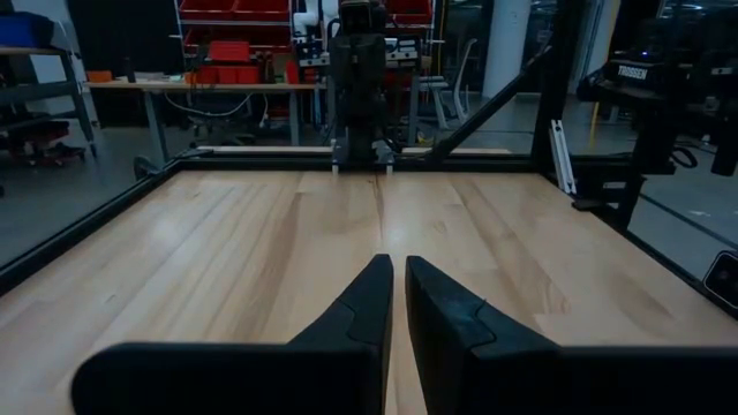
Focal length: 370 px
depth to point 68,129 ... 3.631 meters
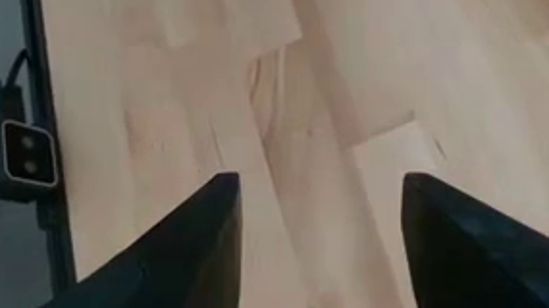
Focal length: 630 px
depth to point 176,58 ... 0.427 meters
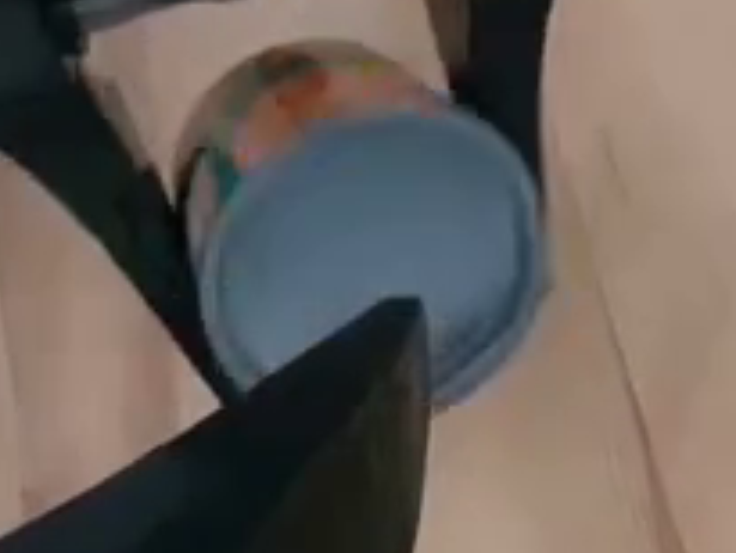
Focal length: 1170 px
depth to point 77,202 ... 0.226 meters
